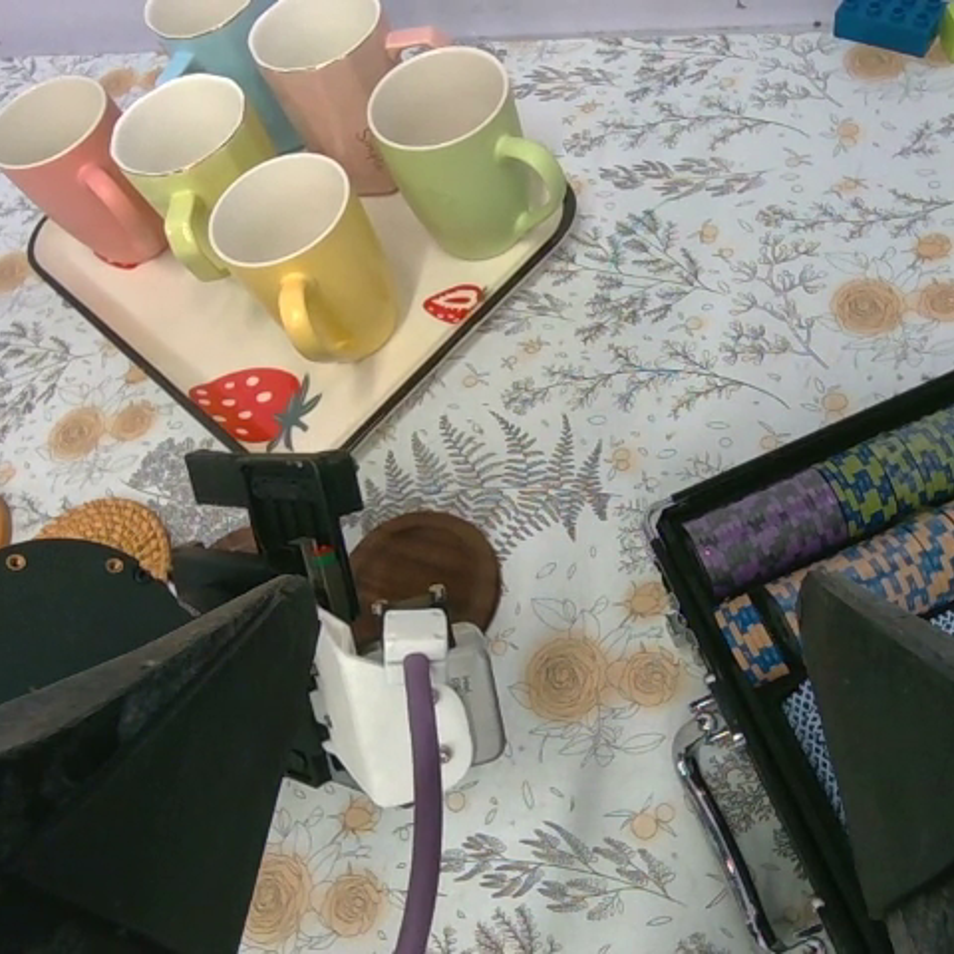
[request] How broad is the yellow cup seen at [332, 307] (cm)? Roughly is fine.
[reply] 7cm
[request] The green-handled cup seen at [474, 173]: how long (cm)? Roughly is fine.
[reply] 12cm
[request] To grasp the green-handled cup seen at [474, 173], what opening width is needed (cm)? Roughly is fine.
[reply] 8cm
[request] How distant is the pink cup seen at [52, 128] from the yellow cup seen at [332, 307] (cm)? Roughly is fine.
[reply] 25cm
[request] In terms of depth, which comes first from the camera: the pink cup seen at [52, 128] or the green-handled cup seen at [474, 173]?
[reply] The green-handled cup
